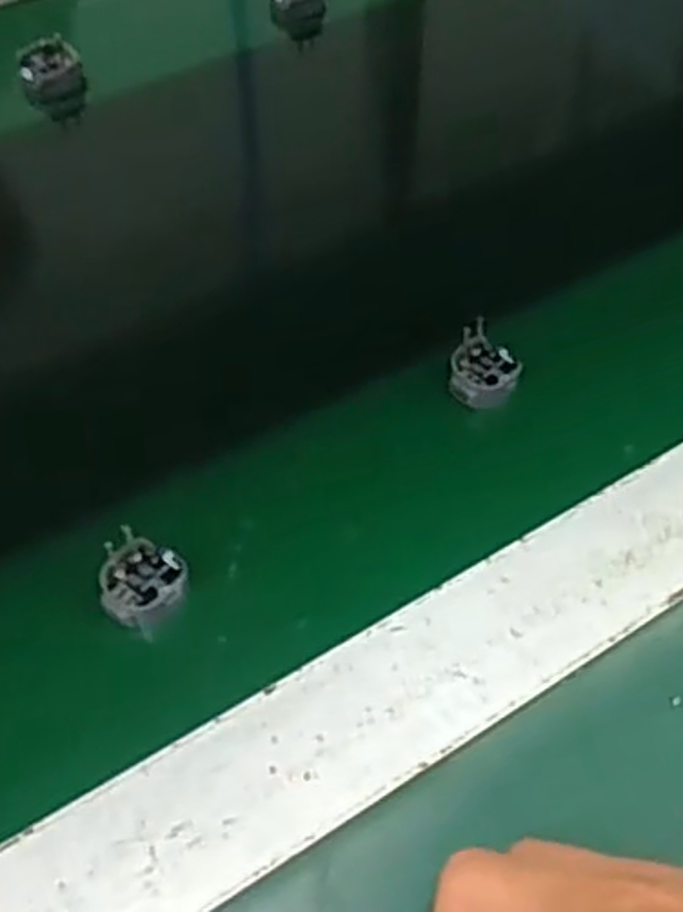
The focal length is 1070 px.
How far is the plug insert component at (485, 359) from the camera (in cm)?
43.2
